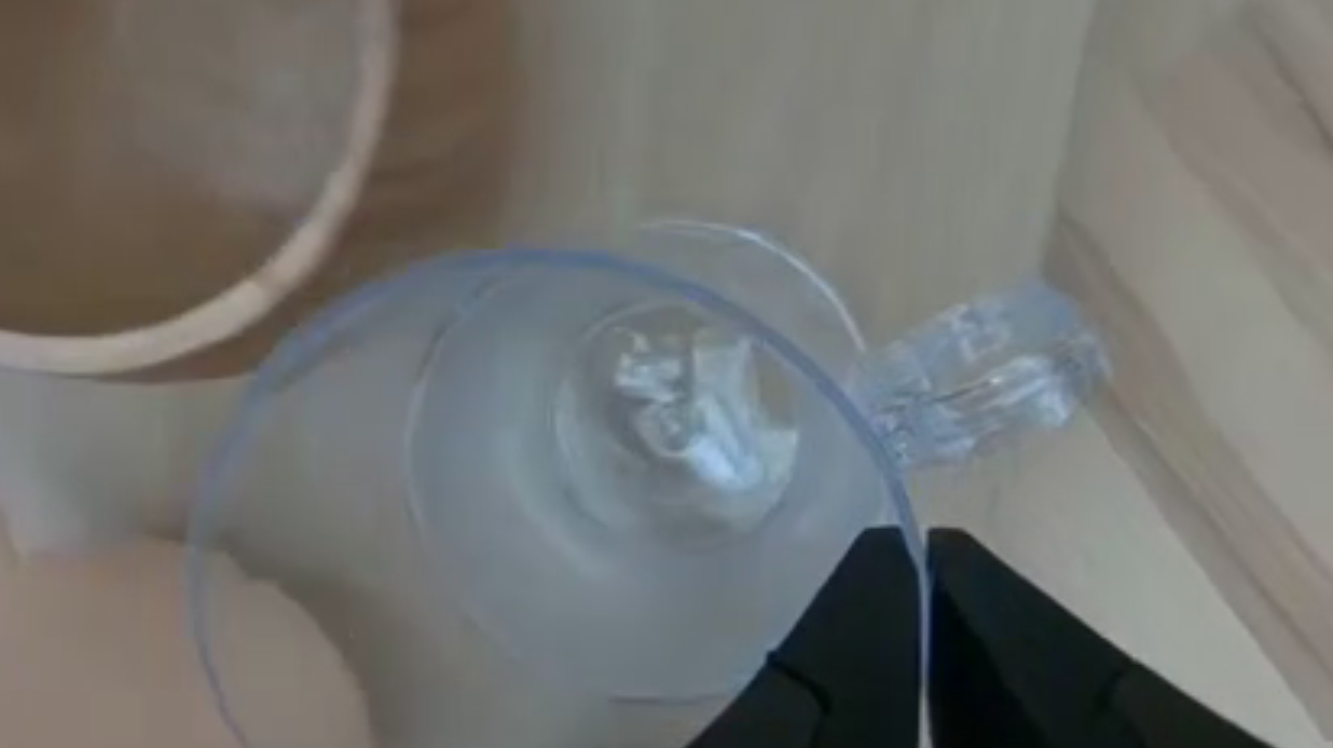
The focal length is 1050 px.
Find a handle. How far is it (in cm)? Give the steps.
Pixel: (998, 370)
Edge pixels: (956, 307), (1004, 442)
Span in pixels = sqrt((1004 - 956)^2 + (442 - 307)^2) = 143 px
Real span ≈ 1.9 cm
Depth = focal length * real span / span in pixels = 1050 * 1.9 / 143 = 14.0 cm
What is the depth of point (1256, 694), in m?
0.233
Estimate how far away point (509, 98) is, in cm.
18.2
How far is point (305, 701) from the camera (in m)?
0.182
